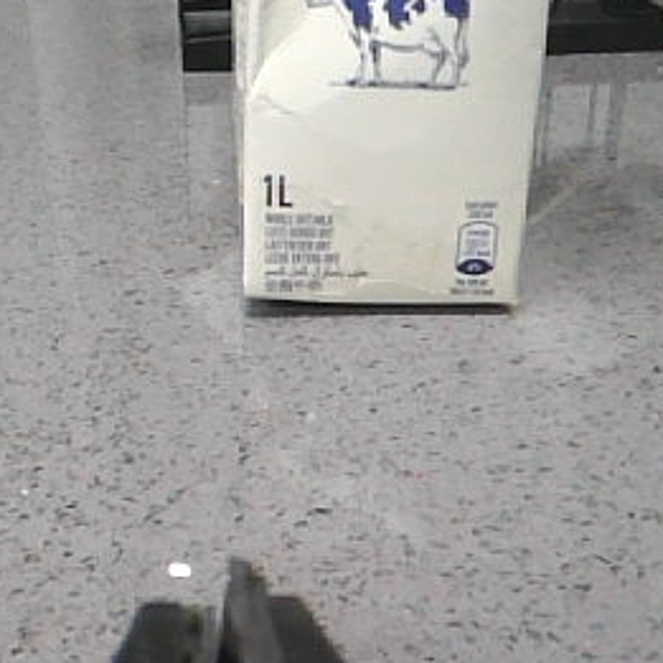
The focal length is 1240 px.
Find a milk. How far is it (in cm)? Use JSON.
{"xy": [387, 95], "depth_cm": 30.4}
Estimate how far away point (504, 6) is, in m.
0.293
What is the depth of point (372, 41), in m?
0.299
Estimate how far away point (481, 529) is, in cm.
24.6
